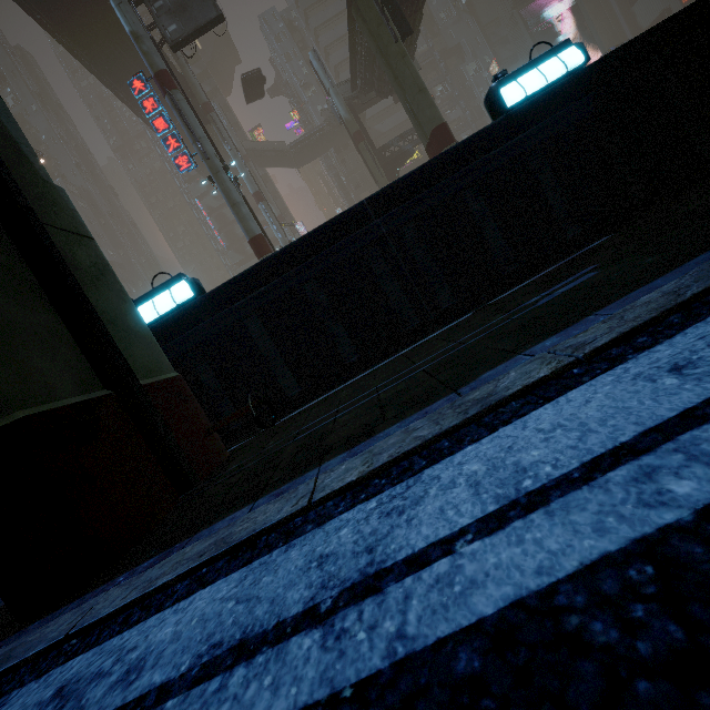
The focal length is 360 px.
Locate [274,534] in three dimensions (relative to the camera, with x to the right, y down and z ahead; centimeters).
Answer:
(-34, 75, 149)

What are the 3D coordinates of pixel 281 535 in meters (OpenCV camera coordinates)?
(-0.30, 0.74, 1.46)

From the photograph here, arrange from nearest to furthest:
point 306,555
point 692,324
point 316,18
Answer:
point 306,555
point 692,324
point 316,18

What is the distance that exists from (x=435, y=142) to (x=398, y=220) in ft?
52.5

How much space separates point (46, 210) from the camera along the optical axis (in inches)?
138

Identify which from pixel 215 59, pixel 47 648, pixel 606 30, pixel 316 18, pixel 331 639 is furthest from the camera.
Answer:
pixel 606 30

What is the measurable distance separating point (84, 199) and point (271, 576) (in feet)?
258

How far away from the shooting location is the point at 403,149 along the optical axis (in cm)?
3312

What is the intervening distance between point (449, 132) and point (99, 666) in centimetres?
2052

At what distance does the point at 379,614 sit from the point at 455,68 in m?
72.3

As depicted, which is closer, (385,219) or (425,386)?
(425,386)

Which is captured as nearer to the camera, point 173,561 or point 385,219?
point 173,561

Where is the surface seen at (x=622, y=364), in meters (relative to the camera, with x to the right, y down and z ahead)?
(0.96, 0.03, 1.28)

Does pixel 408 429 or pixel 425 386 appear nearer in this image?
pixel 408 429

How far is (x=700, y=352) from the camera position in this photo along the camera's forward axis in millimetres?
1032

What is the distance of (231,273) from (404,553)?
6592 centimetres

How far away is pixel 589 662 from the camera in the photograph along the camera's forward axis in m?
0.49

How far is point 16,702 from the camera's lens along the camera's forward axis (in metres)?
1.31

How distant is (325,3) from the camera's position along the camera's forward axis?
52312mm

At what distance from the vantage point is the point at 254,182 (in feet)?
108

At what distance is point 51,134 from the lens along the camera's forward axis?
58875 mm

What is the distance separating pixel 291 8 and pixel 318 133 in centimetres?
2419

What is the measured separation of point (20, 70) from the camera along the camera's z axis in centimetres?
5825
